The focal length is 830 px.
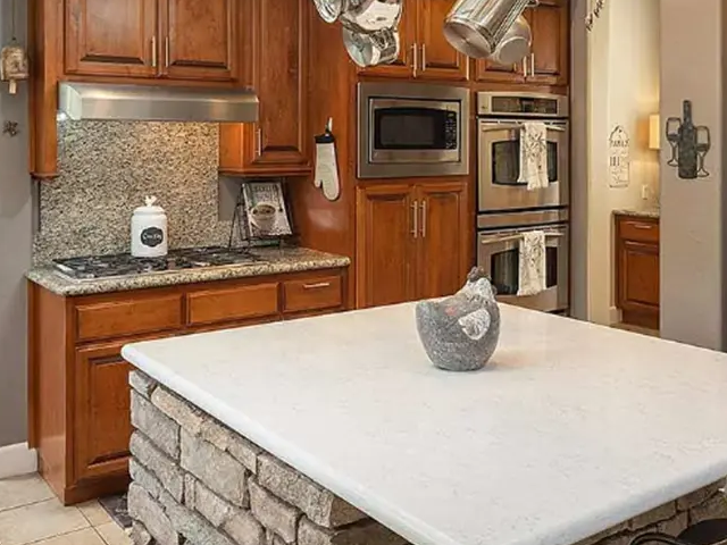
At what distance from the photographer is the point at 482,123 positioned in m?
4.49

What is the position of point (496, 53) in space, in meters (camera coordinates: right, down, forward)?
(0.32, -0.54, 2.02)

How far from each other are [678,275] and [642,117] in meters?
3.34

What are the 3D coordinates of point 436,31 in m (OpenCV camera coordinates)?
(0.38, -1.25, 4.26)

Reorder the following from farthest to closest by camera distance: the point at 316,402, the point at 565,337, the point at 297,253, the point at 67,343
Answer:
the point at 297,253, the point at 67,343, the point at 565,337, the point at 316,402

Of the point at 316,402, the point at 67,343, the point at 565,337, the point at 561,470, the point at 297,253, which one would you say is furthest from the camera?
the point at 297,253

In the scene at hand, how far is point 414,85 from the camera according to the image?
13.7 ft

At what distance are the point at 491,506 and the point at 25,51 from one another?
117 inches

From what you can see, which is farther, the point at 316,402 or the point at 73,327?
the point at 73,327

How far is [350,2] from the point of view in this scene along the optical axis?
1.87m

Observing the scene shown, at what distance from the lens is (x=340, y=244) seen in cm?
414

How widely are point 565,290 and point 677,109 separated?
5.76 ft

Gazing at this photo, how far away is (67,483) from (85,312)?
2.29 feet

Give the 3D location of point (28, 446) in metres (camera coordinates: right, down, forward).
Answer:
(-1.50, 0.78, 3.71)

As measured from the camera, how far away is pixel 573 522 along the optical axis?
1217mm

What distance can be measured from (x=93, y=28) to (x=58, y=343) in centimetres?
132

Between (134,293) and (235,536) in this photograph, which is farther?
(134,293)

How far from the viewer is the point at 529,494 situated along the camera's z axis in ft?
4.25

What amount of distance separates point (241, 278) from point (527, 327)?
159 cm

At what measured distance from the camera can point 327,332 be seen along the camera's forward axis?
2.39 meters

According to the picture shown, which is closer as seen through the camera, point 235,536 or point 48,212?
point 235,536

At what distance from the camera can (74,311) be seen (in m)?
3.27

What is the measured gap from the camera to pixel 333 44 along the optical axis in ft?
13.3
